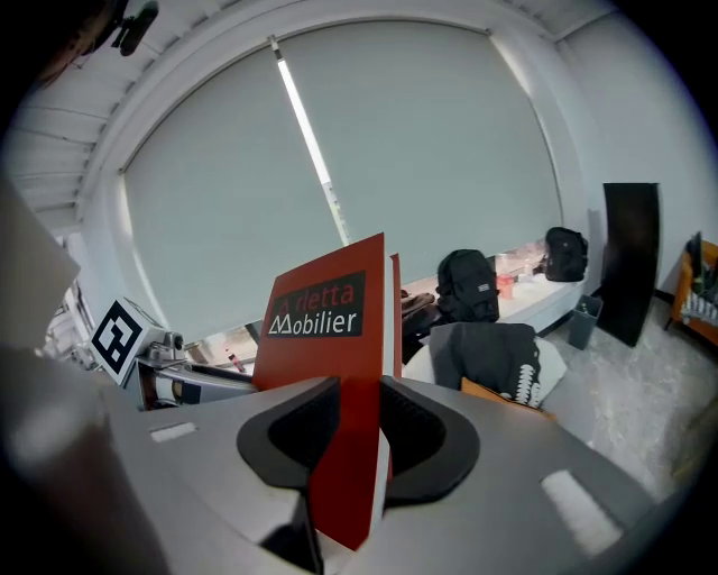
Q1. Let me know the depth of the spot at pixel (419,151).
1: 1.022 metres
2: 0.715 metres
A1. 2: 0.715 metres

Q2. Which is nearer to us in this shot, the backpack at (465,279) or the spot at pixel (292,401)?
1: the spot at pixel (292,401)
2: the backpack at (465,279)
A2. 1: the spot at pixel (292,401)

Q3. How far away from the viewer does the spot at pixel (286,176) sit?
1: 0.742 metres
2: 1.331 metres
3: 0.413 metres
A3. 1: 0.742 metres

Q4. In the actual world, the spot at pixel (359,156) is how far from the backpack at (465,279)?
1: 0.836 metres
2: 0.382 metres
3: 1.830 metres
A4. 1: 0.836 metres

